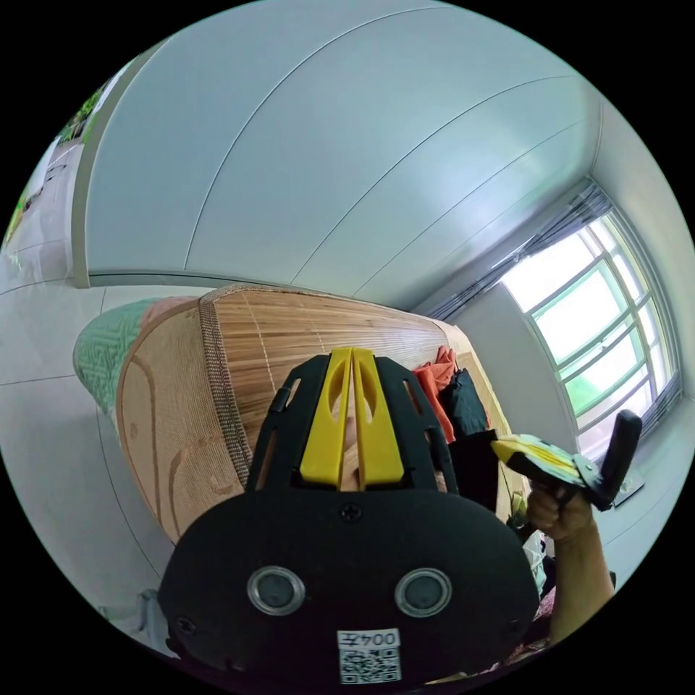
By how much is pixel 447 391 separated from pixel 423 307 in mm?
2056

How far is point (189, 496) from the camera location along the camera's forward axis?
0.108 m

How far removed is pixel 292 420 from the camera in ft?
0.251

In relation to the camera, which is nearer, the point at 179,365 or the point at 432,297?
the point at 179,365

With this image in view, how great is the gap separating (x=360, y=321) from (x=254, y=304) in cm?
16.1

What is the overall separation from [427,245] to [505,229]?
1027mm

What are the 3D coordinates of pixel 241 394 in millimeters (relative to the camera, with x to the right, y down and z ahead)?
(-80, 31, 139)

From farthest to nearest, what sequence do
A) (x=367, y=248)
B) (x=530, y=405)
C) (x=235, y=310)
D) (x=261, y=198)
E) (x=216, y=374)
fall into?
1. (x=530, y=405)
2. (x=367, y=248)
3. (x=261, y=198)
4. (x=235, y=310)
5. (x=216, y=374)

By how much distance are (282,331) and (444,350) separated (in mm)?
514

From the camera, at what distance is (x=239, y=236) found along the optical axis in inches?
27.16

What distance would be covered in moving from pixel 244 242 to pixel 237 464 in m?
0.899

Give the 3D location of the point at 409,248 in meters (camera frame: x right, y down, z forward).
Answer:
(0.410, -0.710, 1.245)

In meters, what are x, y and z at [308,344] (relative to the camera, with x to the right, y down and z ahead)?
(-0.041, -0.010, 0.204)

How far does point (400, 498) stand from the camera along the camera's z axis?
49 millimetres

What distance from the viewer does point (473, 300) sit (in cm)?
191.7

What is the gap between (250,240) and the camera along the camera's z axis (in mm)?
736

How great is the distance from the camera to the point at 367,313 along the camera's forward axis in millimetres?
336

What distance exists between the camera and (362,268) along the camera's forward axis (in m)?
1.249

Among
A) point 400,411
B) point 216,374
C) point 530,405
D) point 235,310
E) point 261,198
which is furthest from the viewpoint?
point 530,405

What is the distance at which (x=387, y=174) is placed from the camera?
0.669 m

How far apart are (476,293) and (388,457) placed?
7.543ft

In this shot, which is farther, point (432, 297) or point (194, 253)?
point (432, 297)

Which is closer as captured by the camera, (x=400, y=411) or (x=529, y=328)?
(x=400, y=411)
